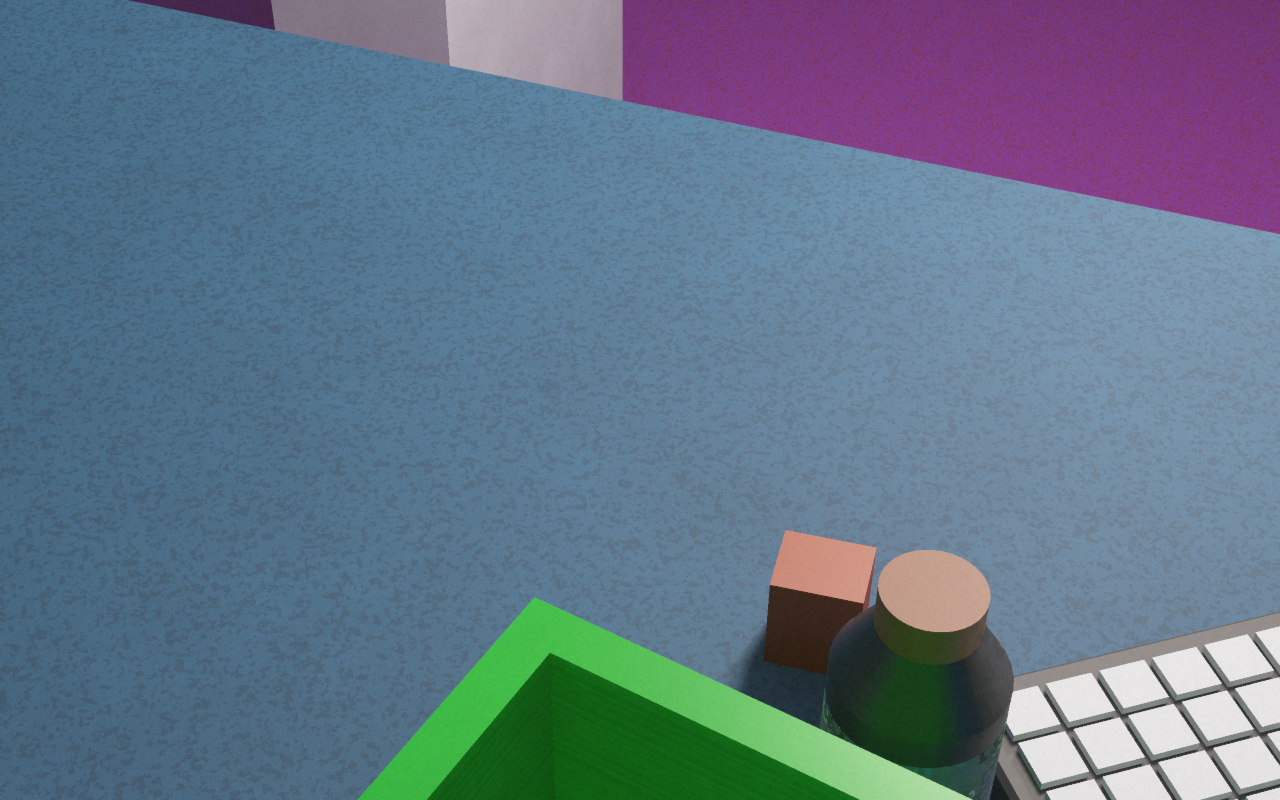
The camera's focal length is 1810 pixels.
the block at (x=814, y=598) further from lens than the point at (x=939, y=593)
A. No B. Yes
Answer: B
Say the depth of the point at (x=1100, y=133).
A. 1.424 m B. 2.095 m C. 3.081 m D. 0.968 m
Answer: B
What's the z-distance of the bottle at (x=924, y=674) from the camera?
A. 0.230 m B. 0.334 m C. 0.702 m D. 0.484 m
Answer: D
Need depth of the point at (x=909, y=602) from the camera.
A. 0.482 m B. 0.098 m C. 0.283 m D. 0.167 m
Answer: A
Distance of the point at (x=78, y=698) from camera < 0.41 m?
A. No B. Yes
Answer: A
The point at (x=47, y=732): less than 0.41 m from camera?
A. Yes B. No
Answer: B
